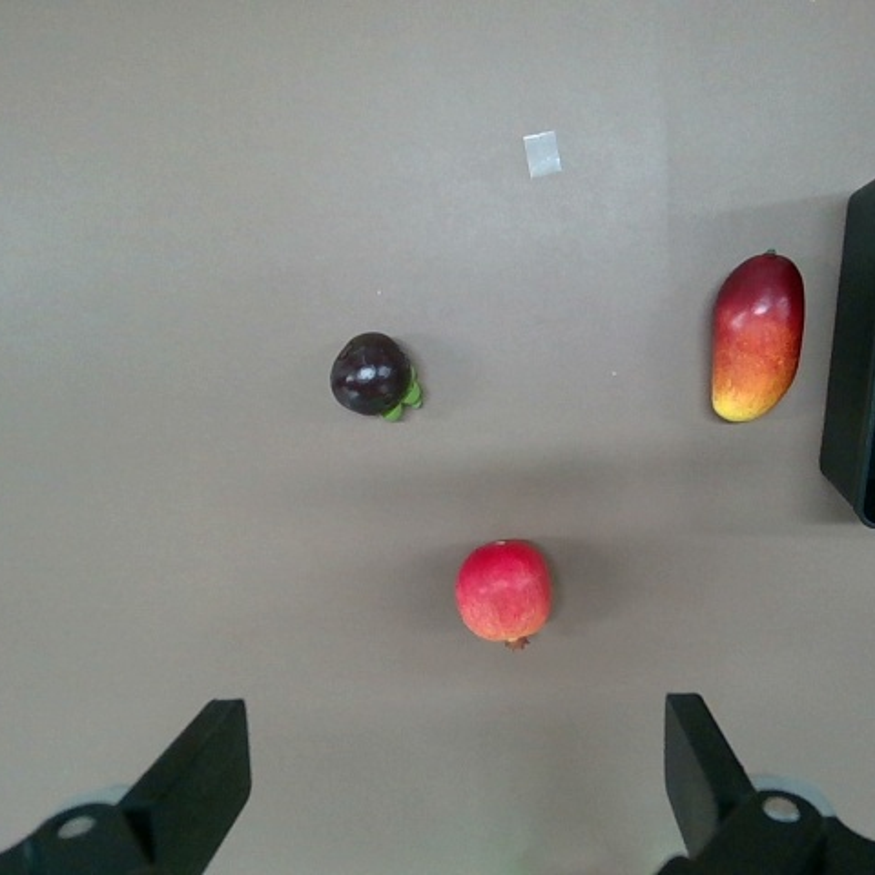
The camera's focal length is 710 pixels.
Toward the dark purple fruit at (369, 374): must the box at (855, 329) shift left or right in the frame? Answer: Left
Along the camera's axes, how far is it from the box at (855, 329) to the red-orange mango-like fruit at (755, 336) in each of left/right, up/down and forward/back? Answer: 0.070 m left, 0.005 m down and 0.001 m forward
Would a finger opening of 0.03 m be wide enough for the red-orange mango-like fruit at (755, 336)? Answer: No
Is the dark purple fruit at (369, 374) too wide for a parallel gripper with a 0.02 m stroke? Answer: Yes
